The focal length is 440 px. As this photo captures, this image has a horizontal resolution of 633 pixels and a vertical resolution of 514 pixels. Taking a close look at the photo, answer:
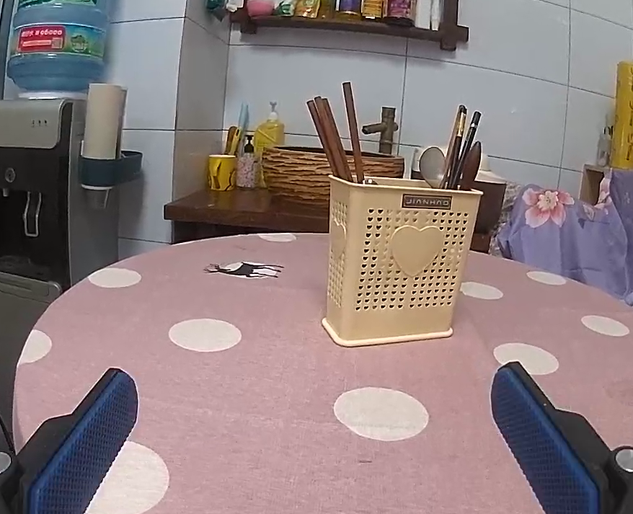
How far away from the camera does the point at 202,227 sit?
109.1 cm

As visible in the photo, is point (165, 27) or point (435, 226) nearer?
point (435, 226)

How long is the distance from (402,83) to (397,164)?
428 mm

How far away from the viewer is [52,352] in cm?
33.8

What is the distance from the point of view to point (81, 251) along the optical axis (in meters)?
0.95

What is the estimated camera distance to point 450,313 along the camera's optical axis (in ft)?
1.47

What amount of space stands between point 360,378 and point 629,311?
0.47 meters

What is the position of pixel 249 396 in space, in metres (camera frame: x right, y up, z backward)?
(-0.051, -0.107, -0.325)

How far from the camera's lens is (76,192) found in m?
0.89

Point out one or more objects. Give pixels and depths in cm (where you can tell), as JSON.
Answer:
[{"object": "cream perforated utensil holder", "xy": [400, 261], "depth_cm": 40.7}, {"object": "spoon", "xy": [432, 165]}, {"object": "water dispenser", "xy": [40, 185]}, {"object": "round pink polka-dot table", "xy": [285, 452], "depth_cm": 26.7}]

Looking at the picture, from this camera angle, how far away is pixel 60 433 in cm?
7.6

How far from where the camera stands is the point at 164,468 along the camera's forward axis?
237mm

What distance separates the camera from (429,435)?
0.954 feet

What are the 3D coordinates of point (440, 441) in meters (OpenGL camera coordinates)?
(0.088, -0.131, -0.285)

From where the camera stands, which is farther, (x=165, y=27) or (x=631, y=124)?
(x=631, y=124)

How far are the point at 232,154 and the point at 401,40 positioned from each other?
0.68 m

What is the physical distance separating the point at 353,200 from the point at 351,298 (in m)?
0.09

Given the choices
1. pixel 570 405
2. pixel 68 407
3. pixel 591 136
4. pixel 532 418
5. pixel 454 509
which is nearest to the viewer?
pixel 532 418
